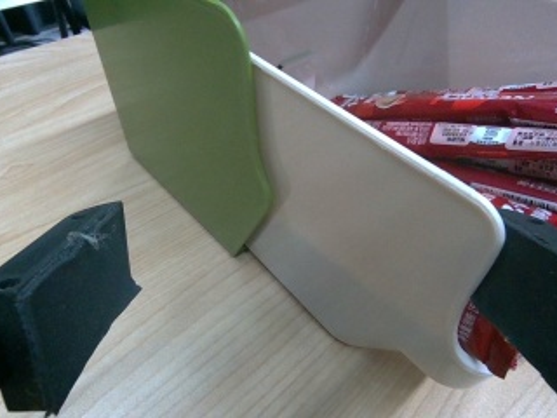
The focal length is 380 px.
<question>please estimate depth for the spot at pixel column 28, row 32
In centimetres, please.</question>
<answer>170.2</answer>
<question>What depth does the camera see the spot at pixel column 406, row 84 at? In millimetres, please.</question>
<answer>222</answer>
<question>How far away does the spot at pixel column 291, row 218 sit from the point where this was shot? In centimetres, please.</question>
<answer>14.6</answer>
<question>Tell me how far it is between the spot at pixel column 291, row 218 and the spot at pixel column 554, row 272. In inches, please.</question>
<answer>3.6</answer>
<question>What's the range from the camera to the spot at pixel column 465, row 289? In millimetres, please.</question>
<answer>89</answer>
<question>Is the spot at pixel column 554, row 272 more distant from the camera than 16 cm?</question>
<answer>No</answer>
